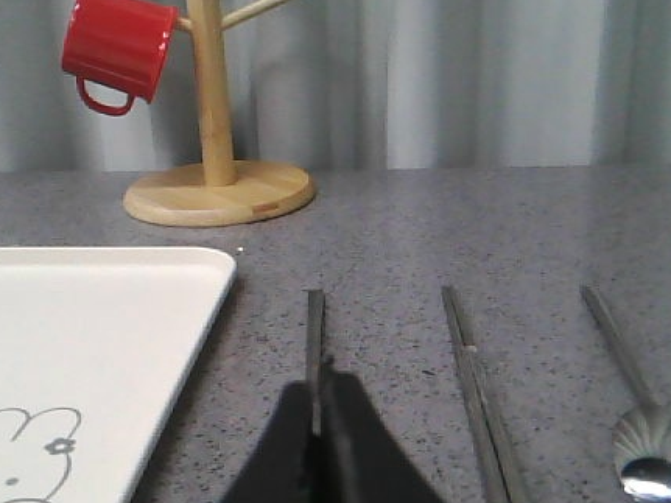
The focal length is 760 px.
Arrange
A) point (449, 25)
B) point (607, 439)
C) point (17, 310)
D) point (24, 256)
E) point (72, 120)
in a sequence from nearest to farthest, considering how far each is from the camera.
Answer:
point (607, 439), point (17, 310), point (24, 256), point (449, 25), point (72, 120)

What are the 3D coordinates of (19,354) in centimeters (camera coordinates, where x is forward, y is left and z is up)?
(36.9, 15.3, -5.0)

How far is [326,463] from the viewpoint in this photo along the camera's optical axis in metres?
0.090

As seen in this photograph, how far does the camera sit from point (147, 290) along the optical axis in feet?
1.430

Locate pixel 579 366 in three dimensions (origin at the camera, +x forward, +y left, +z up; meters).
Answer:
(0.351, -0.109, -0.051)

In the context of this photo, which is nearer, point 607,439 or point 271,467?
point 271,467

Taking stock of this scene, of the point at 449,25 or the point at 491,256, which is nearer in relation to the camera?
the point at 491,256

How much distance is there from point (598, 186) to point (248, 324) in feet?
1.109

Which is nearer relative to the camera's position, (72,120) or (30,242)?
(30,242)

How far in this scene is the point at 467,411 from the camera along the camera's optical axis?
0.320 meters

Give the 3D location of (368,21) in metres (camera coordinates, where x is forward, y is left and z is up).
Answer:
(0.636, -0.027, 0.192)

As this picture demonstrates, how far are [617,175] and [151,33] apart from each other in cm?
38.2

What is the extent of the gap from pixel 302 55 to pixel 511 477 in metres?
0.448

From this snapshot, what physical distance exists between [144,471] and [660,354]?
0.768ft

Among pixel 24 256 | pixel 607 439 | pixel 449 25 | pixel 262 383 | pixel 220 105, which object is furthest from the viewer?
pixel 449 25

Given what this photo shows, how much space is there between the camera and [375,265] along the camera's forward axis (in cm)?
46.8

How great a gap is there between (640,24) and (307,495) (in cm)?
63.8

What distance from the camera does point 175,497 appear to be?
0.274 meters

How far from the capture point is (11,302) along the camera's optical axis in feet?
1.387

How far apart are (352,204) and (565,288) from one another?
0.196m

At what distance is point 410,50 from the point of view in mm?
630

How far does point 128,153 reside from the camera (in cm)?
69.5

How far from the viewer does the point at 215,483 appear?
0.921 ft
